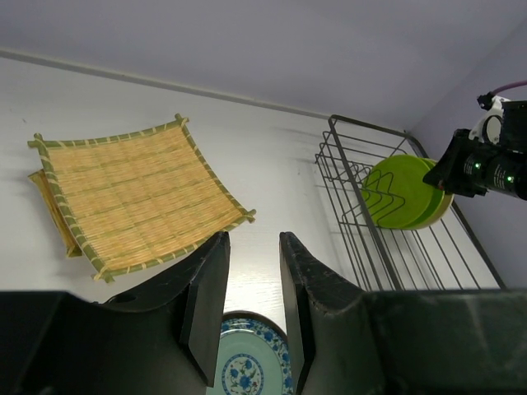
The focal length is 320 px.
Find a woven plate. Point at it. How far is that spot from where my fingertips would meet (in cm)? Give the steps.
Where the fingertips would meet: at (253, 237), depth ≈ 14.9 cm
Woven plate: at (140, 197), depth ≈ 42.4 cm
Ahead = object depth - fingertip depth = 42.4 - 14.9 = 27.5 cm
Right of the fingertips ≈ -16.0 cm
Down from the fingertips ≈ -2.3 cm
Total distance = √(ahead² + right² + down²) = √(27.5² + (-16.0)² + (-2.3)²) = 31.9 cm
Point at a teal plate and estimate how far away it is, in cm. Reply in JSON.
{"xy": [253, 366], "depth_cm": 39.4}
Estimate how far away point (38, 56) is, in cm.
54.4
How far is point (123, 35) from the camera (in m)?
0.563
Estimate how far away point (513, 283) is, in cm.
74.7
